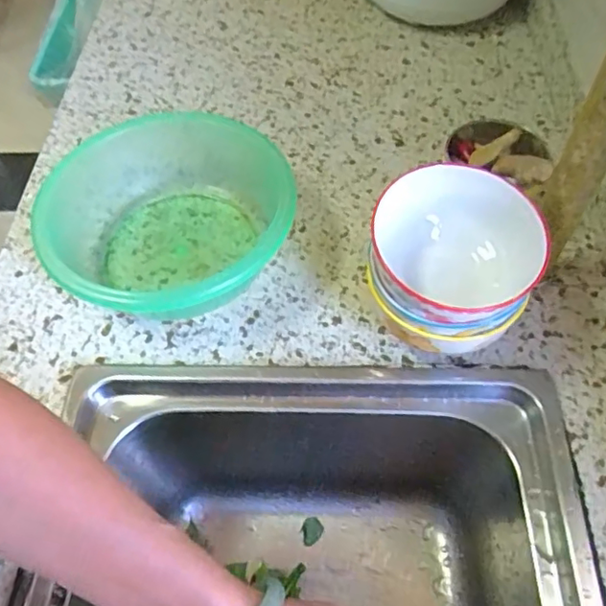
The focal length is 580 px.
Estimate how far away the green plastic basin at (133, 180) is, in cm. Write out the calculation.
Endpoints: (30, 214), (295, 214)
Actual size ≈ 24.9 cm
Size in pixels = 295 − 30 = 265 px
Distance from the camera = focal length × actual size / size in pixels = 580 × 24.9 / 265 = 54.5 cm
